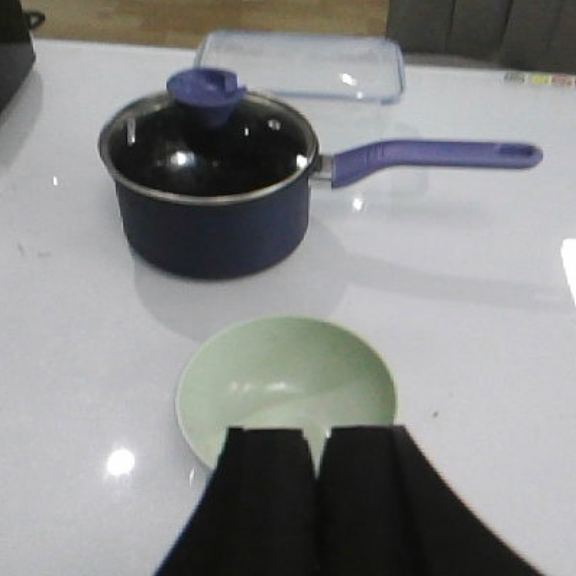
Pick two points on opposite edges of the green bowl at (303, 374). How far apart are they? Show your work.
True size ≈ 13.6 cm
Opposite edges: (177, 393), (394, 390)
Size in pixels = √((394 - 177)² + (393 - 390)²) = 217 px
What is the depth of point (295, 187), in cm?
55.2
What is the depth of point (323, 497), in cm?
10.2
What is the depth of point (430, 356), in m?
0.535
